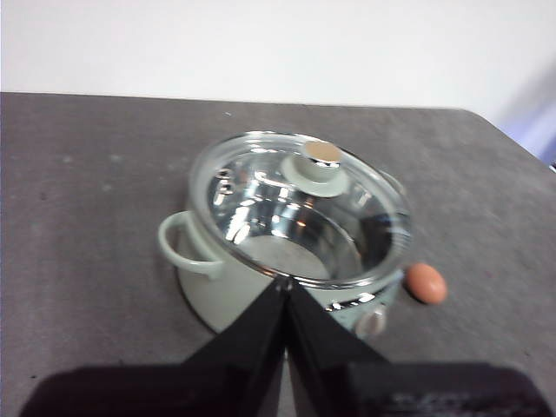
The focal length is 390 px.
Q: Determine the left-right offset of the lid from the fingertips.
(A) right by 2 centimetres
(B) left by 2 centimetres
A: A
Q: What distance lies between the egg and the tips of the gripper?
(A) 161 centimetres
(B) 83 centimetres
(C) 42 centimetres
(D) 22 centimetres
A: C
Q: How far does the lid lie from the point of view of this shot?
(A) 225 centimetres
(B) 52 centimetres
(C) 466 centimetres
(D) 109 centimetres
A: B
